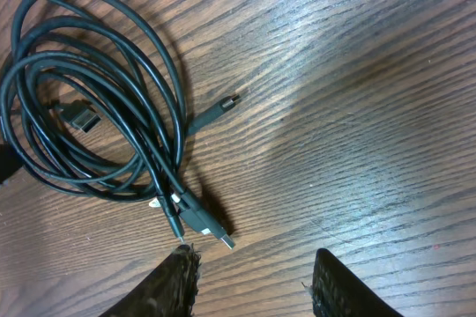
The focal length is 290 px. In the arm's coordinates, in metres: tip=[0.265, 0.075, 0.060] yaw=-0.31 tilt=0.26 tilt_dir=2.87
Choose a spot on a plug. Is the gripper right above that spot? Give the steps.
Plug: pixel (78, 114)
Spot straight below the gripper: (293, 168)
Offset right in the image ≈ -0.129 m
Offset up in the image ≈ 0.022 m
Image right, in the arm's axes = (cos(yaw), sin(yaw)) = (cos(-0.31), sin(-0.31)) = (0.952, -0.305)
Image up, in the arm's axes = (-sin(yaw), cos(yaw)) = (0.305, 0.952)
Move = offset right * image right + offset up * image up = -0.129 * (0.952, -0.305) + 0.022 * (0.305, 0.952) = (-0.116, 0.060) m
Goal = tip + move = (0.265, 0.075) + (-0.116, 0.060) = (0.149, 0.135) m
Length of the move = sqrt((-0.116)^2 + 0.060^2) = 0.131 m
Lined up (within 0.02 m)? 0.131 >= 0.02, so no
